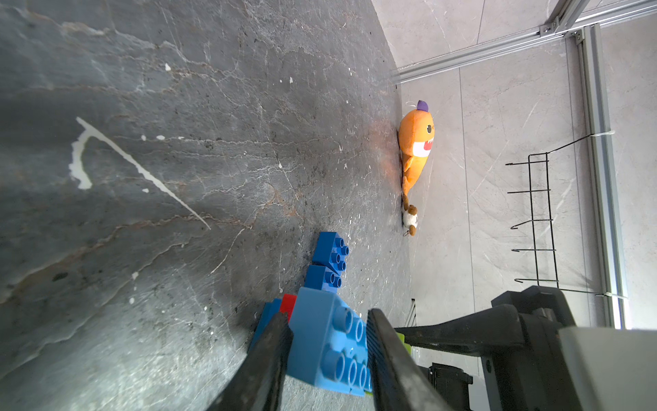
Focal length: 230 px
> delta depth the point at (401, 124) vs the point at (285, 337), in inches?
Approx. 21.7 inches.
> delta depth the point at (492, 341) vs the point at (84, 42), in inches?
Approx. 1.6 inches.
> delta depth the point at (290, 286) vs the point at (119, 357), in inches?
Approx. 3.9 inches.
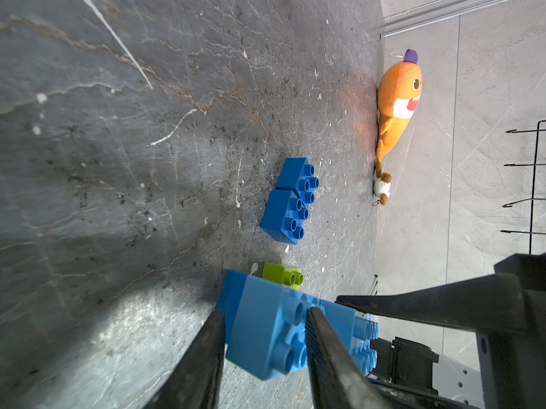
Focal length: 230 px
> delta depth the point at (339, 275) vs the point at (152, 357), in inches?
Approx. 10.5 inches.
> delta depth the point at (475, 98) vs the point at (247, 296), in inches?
Approx. 19.9 inches.
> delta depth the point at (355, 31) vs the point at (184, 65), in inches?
Approx. 10.6 inches.
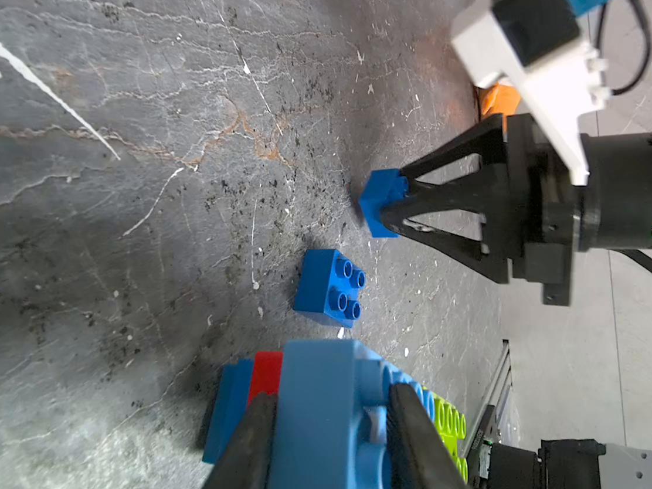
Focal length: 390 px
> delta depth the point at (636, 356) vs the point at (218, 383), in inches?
Approx. 20.3 inches.
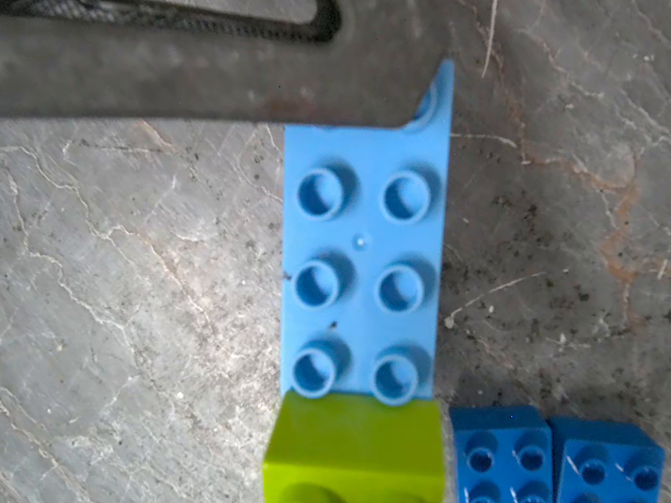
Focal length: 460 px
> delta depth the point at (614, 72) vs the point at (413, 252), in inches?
Approx. 2.5 inches.
